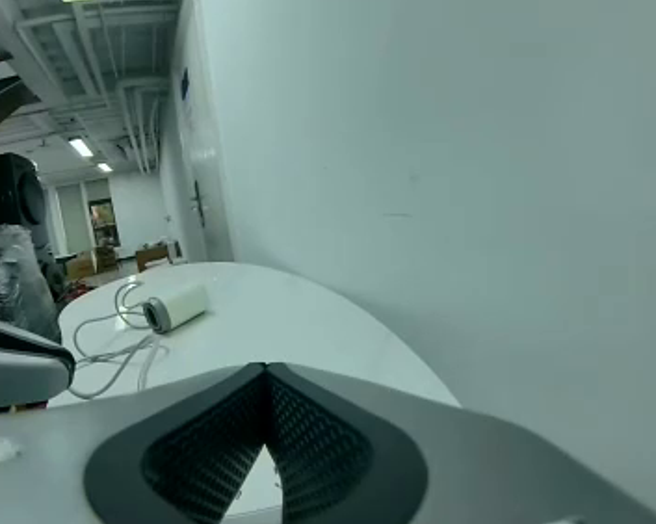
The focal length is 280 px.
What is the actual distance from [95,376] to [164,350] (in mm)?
116

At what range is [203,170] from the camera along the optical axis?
1.382 metres

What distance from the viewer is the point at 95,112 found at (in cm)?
219.6

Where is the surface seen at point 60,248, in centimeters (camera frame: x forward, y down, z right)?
(311.3, -11.1, -403.3)

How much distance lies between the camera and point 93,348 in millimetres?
395

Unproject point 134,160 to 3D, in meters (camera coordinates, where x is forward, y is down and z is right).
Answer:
(3.236, -1.426, -2.723)

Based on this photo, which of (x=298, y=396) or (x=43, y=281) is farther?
(x=43, y=281)

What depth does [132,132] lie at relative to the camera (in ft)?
8.998

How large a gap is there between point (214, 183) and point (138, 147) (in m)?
2.892

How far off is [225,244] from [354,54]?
3.536 ft

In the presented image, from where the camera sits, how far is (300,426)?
0.283 feet

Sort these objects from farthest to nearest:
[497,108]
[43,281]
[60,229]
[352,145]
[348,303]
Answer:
[60,229] → [43,281] → [348,303] → [352,145] → [497,108]

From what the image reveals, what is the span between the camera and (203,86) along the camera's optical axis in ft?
3.386

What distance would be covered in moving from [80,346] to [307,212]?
535 mm

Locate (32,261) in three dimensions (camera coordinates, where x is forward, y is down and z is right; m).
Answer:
(1.122, 0.047, -1.734)

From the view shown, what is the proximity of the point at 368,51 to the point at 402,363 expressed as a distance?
41.9 cm

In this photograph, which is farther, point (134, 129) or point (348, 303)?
point (134, 129)

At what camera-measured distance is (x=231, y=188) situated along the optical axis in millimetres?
1000

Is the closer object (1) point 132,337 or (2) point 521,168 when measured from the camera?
(2) point 521,168

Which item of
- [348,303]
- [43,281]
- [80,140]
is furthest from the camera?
[80,140]

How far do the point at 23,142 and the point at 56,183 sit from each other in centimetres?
78.4

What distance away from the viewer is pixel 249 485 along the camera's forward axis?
6.95 inches

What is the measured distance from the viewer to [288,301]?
0.555 meters
